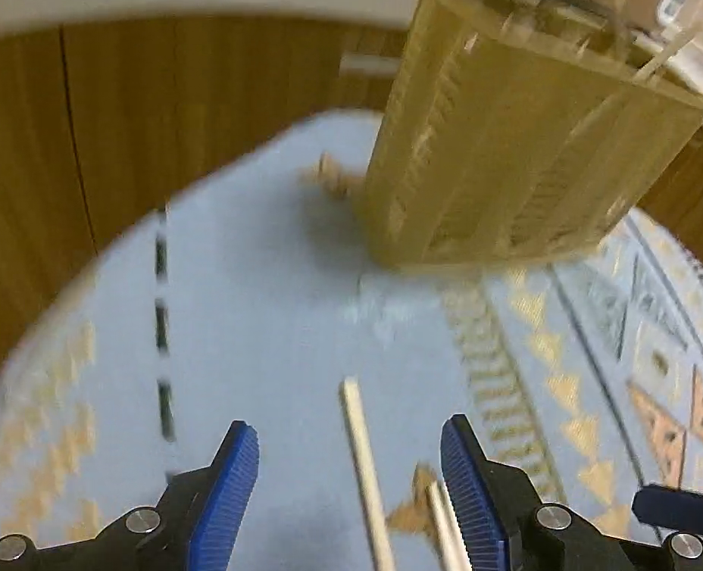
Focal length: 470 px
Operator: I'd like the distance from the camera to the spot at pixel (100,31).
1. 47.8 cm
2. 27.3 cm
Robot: 2.
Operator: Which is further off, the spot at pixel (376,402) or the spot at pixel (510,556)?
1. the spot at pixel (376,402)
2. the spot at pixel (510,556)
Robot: 1.
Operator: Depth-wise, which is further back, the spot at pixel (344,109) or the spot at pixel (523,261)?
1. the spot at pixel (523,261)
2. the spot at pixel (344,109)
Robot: 2.
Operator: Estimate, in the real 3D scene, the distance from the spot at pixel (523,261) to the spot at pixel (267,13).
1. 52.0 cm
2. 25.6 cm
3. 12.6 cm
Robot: 2.
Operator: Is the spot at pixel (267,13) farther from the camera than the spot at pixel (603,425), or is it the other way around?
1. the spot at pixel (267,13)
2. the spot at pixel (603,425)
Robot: 1.
